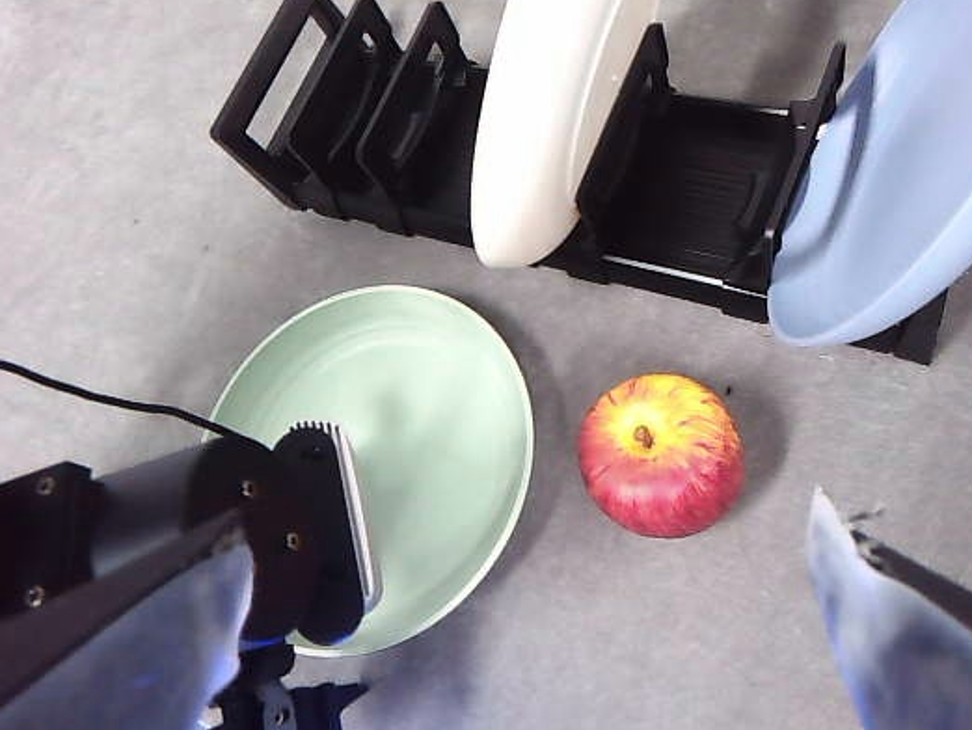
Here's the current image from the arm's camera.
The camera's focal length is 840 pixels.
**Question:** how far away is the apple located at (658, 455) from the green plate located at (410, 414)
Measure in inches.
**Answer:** 6.7 in

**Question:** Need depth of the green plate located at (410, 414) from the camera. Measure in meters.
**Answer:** 0.472 m

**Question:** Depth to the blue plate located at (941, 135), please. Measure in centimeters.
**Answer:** 34.9 cm

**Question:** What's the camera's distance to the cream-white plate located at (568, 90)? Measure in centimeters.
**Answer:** 31.5 cm

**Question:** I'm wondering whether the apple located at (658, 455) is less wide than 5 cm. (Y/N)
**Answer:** N

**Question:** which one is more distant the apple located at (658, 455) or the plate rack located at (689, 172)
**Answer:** the plate rack

